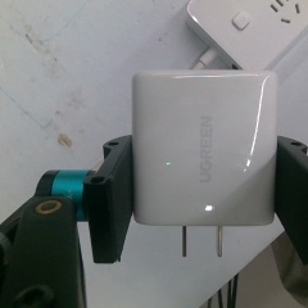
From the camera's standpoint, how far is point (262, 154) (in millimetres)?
91

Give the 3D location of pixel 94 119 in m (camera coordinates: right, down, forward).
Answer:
(-0.059, -0.034, 0.283)

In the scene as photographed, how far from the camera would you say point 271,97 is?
0.293 feet

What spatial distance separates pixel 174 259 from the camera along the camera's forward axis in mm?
287

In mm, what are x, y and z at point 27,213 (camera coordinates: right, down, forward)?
(-31, 15, 70)

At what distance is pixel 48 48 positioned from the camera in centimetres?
28.2

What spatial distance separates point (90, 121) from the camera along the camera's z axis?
0.931 ft

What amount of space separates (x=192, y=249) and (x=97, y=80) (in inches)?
7.71

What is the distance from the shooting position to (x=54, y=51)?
0.924ft

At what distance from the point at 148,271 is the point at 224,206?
0.226 m

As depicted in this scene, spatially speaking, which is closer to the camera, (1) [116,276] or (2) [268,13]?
(2) [268,13]

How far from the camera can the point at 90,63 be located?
0.278 meters

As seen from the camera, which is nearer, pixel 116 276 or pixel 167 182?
pixel 167 182

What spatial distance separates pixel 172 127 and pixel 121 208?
3.1cm

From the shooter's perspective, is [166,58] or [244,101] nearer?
[244,101]

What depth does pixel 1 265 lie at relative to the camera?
6.8 cm

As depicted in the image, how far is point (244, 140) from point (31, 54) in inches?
10.34
